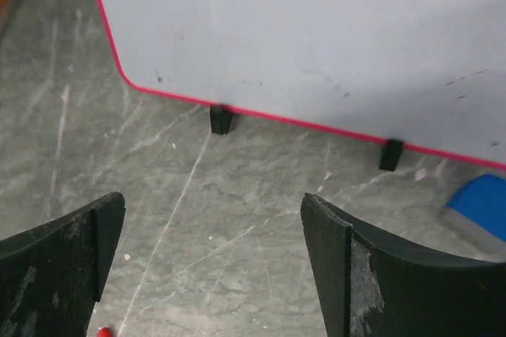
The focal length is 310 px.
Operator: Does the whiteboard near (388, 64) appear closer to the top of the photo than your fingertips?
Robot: yes
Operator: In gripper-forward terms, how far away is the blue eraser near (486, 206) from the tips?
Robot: 46 mm
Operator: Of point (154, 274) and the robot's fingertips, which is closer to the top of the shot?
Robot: the robot's fingertips
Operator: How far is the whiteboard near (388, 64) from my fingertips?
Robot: 166 mm
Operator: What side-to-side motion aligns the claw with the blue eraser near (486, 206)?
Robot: right by 206 mm
